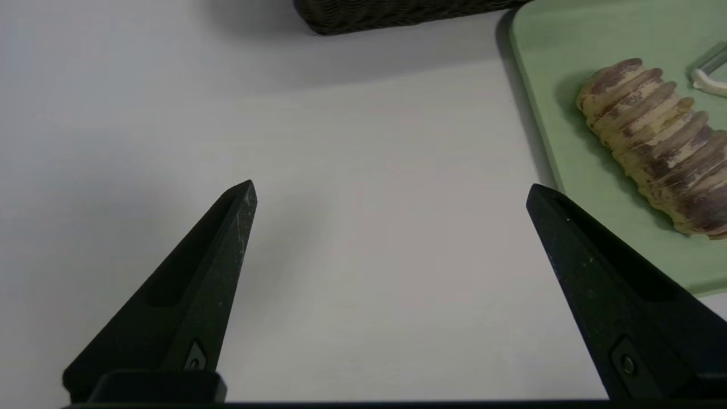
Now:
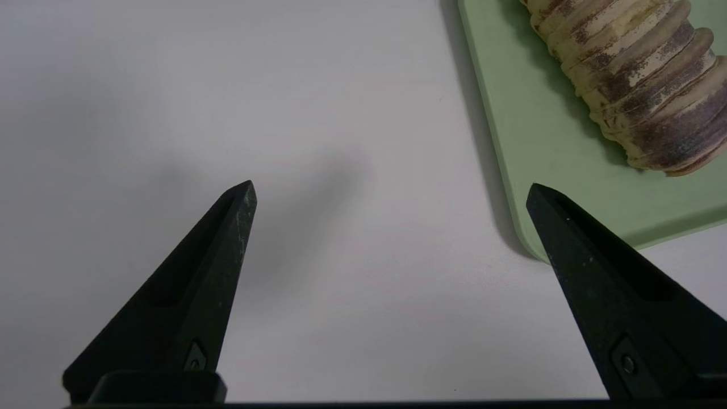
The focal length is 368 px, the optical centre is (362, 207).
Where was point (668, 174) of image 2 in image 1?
[711, 237]
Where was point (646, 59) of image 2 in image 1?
[679, 149]
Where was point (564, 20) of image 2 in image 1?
[613, 121]
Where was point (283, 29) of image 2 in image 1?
[407, 121]
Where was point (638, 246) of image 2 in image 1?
[694, 297]
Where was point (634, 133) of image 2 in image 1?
[677, 203]
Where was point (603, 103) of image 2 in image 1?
[649, 180]
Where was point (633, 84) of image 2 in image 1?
[671, 166]
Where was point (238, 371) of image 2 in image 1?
[361, 377]
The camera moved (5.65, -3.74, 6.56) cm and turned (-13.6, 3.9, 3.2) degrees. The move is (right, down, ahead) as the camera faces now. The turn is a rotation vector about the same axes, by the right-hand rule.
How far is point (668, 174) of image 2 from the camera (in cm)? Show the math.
In image 1: (711, 237)
Lens distortion: small
Without the rotation = (711, 237) rotated by (13.6, -3.9, -3.2) degrees = (670, 132)
Disparity in y = 132 − 174 = -42 px
Pixels from centre = 132 − 207 = -75 px
Depth = (focal length × move down − pixels from centre × move ahead) ÷ disparity = (368 × (-3.74) − (-75) × 6.56) ÷ (-42) = (-1376.32 − (-492)) ÷ (-42) = -884.32 ÷ (-42) = 21.1 cm
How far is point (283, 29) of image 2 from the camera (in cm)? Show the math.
In image 1: (407, 121)
Lens distortion: small
Without the rotation = (407, 121) rotated by (13.6, -3.9, -3.2) degrees = (377, 20)
Disparity in x = 377 − 283 = 94 px
Pixels from centre = 377 − 362 = 15 px
Depth = (focal length × move right − pixels from centre × move ahead) ÷ disparity = (368 × 5.65 − 15 × 6.56) ÷ 94 = (2079.2 − 98.4) ÷ 94 = 1980.8 ÷ 94 = 21.1 cm
